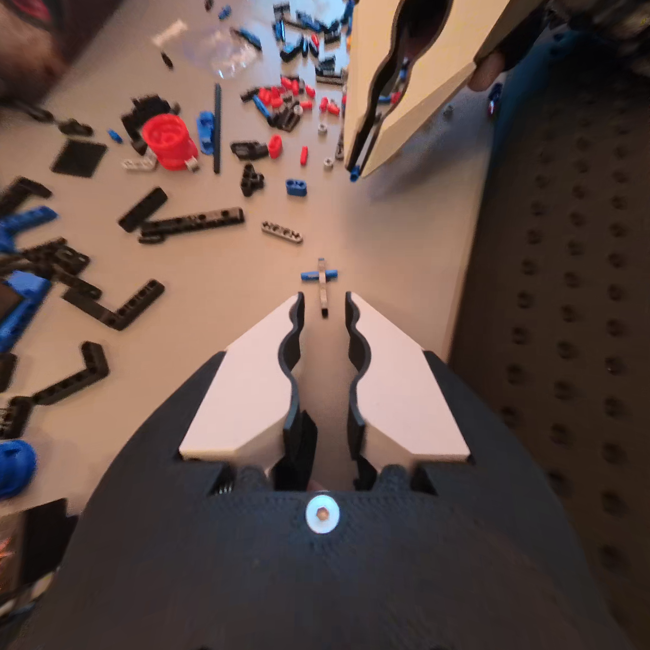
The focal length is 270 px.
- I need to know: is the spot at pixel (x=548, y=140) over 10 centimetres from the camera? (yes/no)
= yes
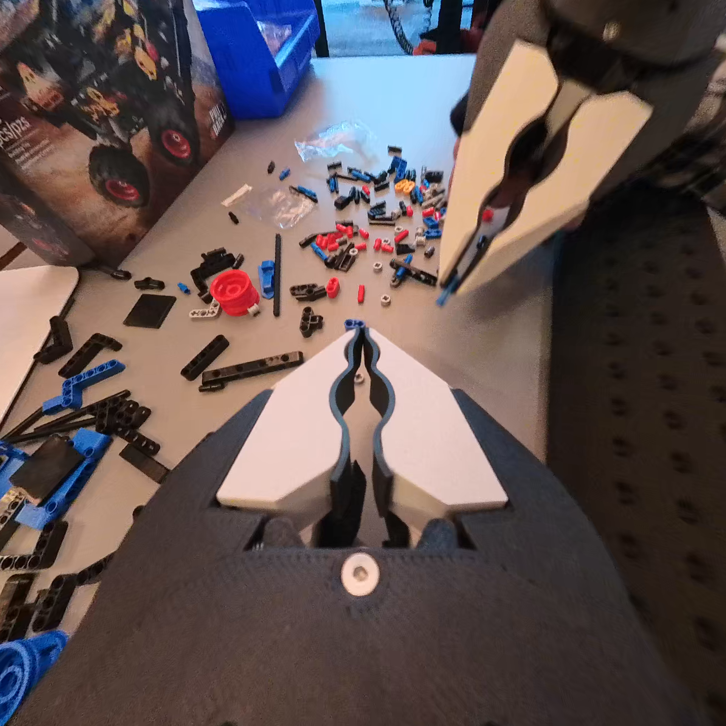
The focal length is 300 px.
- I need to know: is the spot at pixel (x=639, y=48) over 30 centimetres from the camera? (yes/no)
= no
